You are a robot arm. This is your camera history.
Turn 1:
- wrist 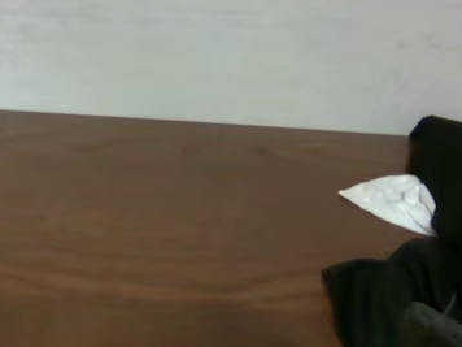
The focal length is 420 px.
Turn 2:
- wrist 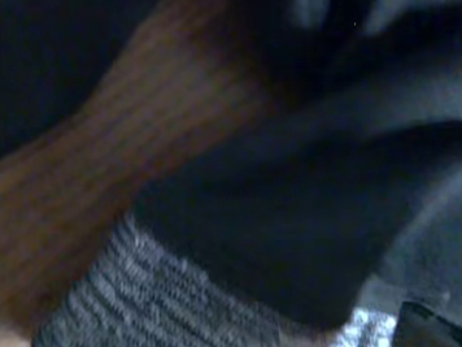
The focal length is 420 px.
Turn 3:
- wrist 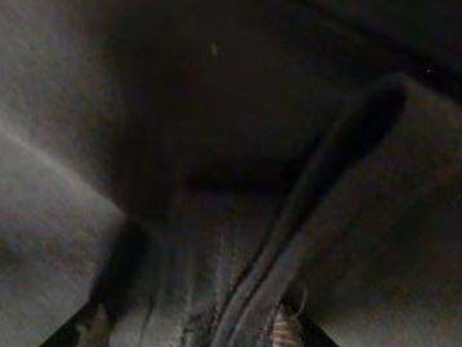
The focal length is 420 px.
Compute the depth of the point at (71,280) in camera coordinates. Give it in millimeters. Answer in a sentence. The picture puts the point at (71,280) at a depth of 88 mm.
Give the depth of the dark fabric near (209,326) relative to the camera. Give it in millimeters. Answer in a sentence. The distance from the camera to the dark fabric near (209,326) is 94 mm.
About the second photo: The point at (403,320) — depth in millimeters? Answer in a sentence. The z-distance from the camera to the point at (403,320) is 96 mm.
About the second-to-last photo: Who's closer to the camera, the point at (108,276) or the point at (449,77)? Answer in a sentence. Comparing the point at (108,276) and the point at (449,77), the smaller distance from the camera belongs to the point at (108,276).
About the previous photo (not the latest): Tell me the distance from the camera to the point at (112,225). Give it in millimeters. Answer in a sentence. The distance from the camera to the point at (112,225) is 103 mm.
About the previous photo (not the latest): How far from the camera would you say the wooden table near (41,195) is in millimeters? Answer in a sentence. The picture puts the wooden table near (41,195) at a depth of 96 mm.
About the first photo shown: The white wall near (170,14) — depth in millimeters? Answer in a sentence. In camera coordinates, the white wall near (170,14) has a depth of 550 mm.
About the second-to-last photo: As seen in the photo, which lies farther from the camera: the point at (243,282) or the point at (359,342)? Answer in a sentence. In terms of distance to the camera, between the point at (243,282) and the point at (359,342) the larger belongs to the point at (359,342).
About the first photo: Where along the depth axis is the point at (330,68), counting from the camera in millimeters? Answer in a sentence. The point at (330,68) lies at roughly 598 mm from the camera.
